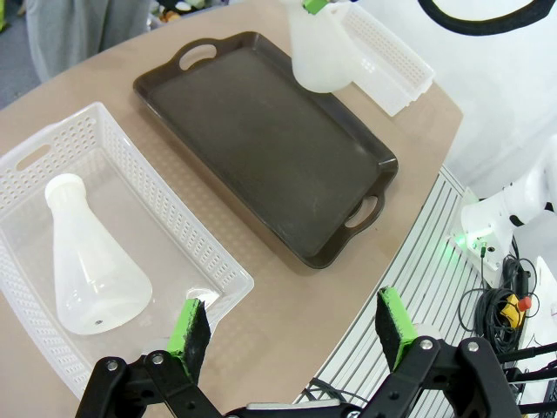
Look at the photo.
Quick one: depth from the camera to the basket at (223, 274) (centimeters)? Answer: 34.0 cm
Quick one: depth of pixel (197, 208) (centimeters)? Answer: 40.0 cm
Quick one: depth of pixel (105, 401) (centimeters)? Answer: 7.2 cm
